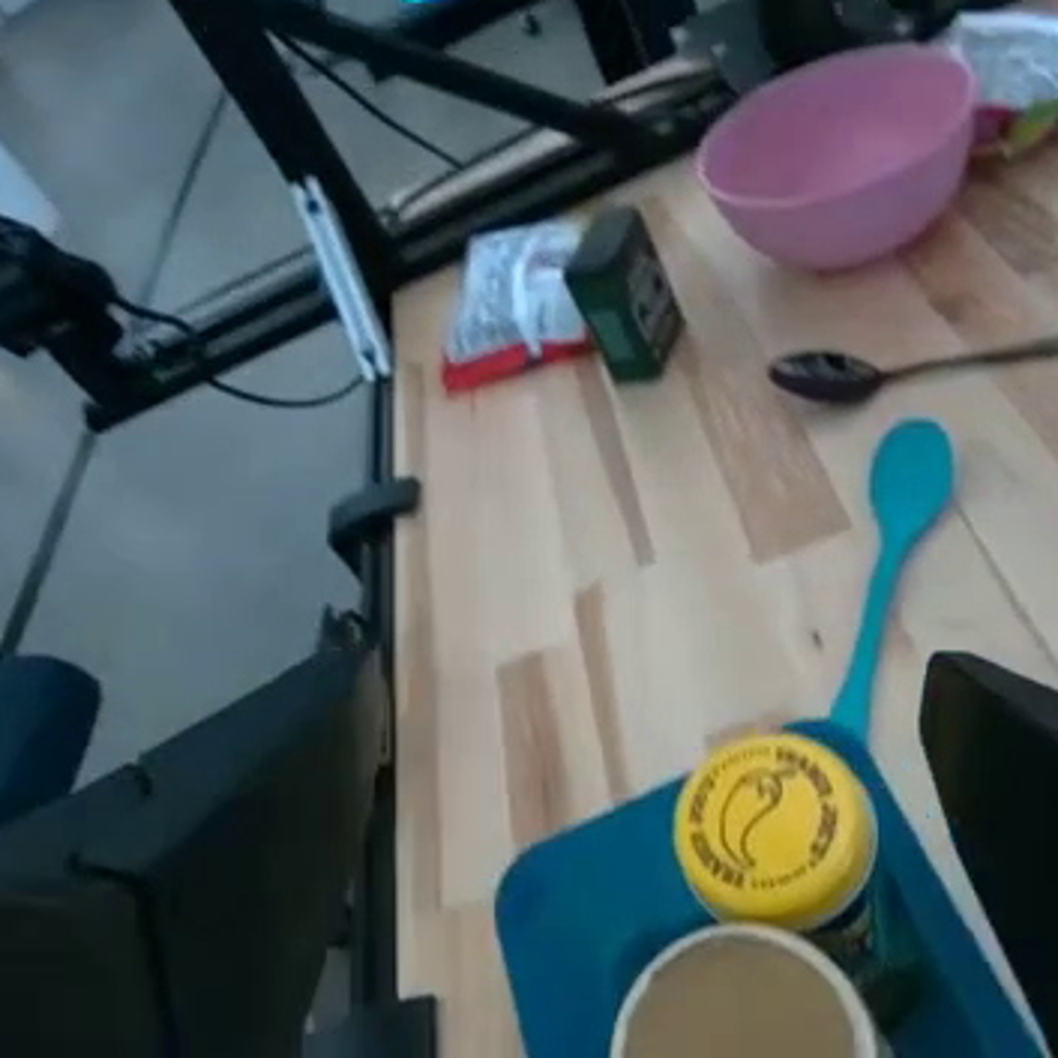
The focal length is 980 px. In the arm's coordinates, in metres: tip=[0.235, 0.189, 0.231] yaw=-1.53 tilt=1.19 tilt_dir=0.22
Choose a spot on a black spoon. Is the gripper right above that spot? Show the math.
Black spoon: pixel (828, 379)
Where the gripper would land: below the picture
Offset right in the picture ≈ 0.026 m
Offset up in the picture ≈ 0.327 m
Picture right, in the arm's axes = (cos(yaw), sin(yaw)) = (cos(-1.53), sin(-1.53)) = (0.041, -0.999)
Picture up, in the arm's axes = (-sin(yaw), cos(yaw)) = (0.999, 0.041)
Move = offset right × picture right + offset up × picture up = 0.026 × (0.041, -0.999) + 0.327 × (0.999, 0.041) = (0.328, -0.013) m
New position = tip + move = (0.235, 0.189) + (0.328, -0.013) = (0.563, 0.176) m
Distance to move = √(0.328² + (-0.013)²) = 0.328 m
Lined up (within 0.02 m)? 0.328 ≥ 0.02, so no
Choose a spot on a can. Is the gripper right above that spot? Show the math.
Can: pixel (777, 822)
Where the gripper would land: below the picture
Offset right in the picture ≈ -0.016 m
Offset up in the picture ≈ 0.054 m
Picture right, in the arm's axes = (cos(yaw), sin(yaw)) = (cos(-1.53), sin(-1.53)) = (0.041, -0.999)
Picture up, in the arm's axes = (-sin(yaw), cos(yaw)) = (0.999, 0.041)
Move = offset right × picture right + offset up × picture up = -0.016 × (0.041, -0.999) + 0.054 × (0.999, 0.041) = (0.053, 0.018) m
New position = tip + move = (0.235, 0.189) + (0.053, 0.018) = (0.288, 0.207) m
Distance to move = √(0.053² + 0.018²) = 0.056 m
Lined up (within 0.02 m)? 0.056 ≥ 0.02, so no
